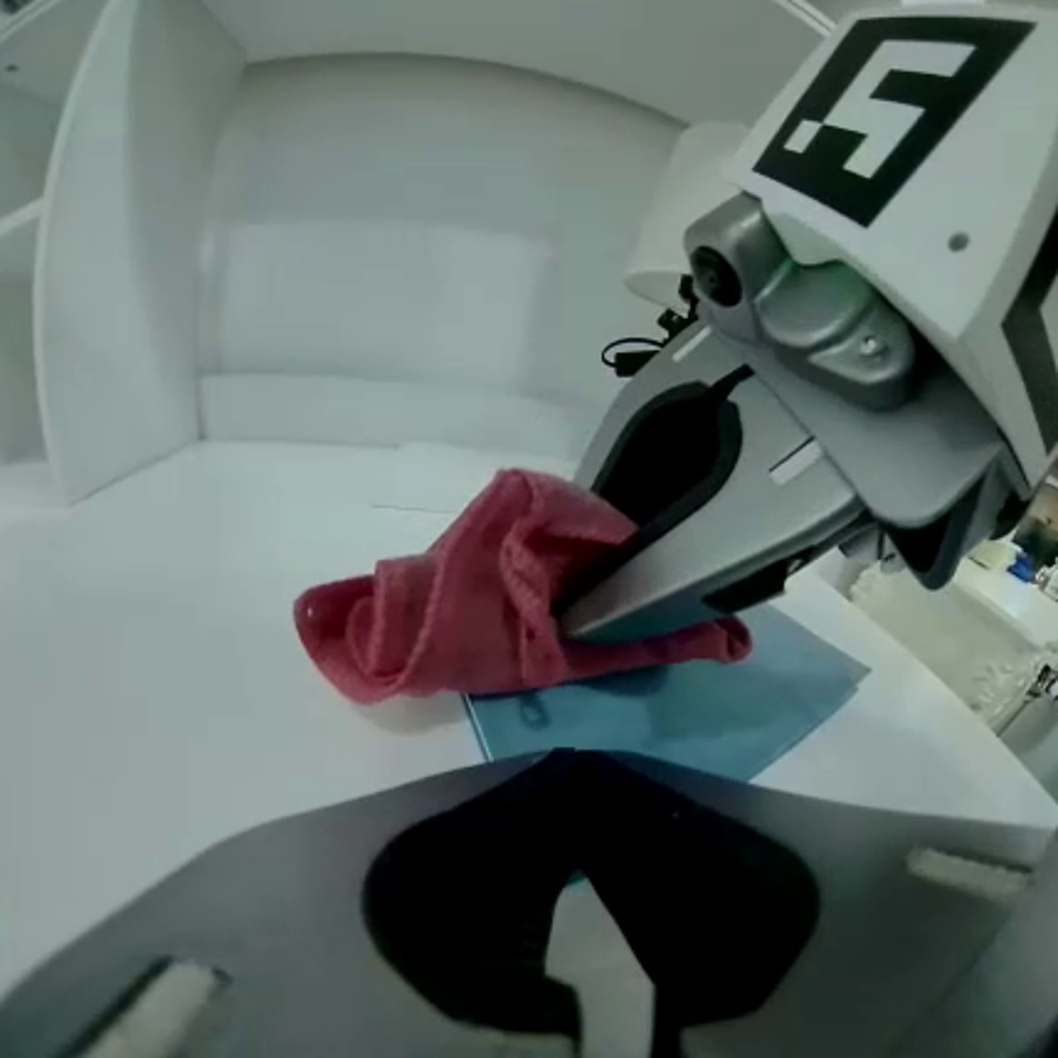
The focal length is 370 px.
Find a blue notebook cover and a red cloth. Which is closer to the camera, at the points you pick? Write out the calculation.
Blue notebook cover: at (713, 718), depth ≈ 13.8 cm
Red cloth: at (455, 617), depth ≈ 11.3 cm
Compare the depths: 11.3 < 13.8
Closer to the camera: red cloth
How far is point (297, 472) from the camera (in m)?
0.291
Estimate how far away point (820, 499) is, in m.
0.088
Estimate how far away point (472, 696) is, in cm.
12.4
